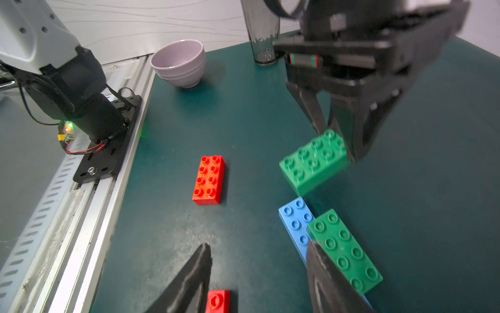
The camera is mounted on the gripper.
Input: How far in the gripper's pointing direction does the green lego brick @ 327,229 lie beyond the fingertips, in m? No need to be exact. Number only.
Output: 0.07
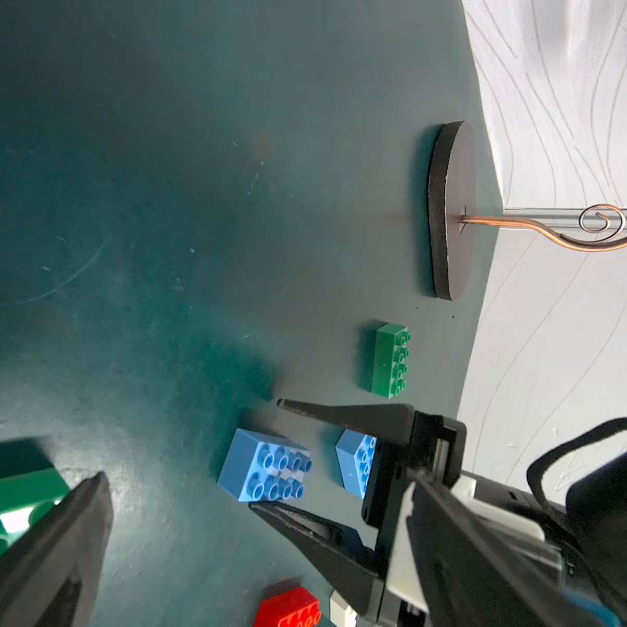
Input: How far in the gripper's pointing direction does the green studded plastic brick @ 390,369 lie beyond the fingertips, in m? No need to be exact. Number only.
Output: 0.21
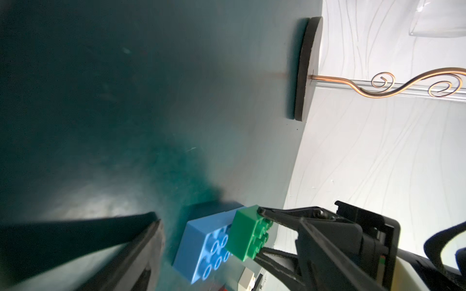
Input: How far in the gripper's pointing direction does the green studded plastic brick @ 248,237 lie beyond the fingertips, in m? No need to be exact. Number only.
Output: 0.02
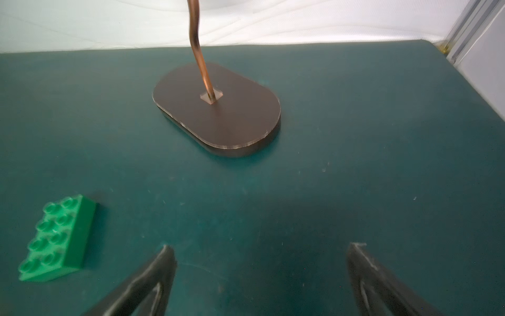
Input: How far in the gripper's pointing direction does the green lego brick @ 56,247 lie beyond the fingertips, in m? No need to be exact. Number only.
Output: 0.05
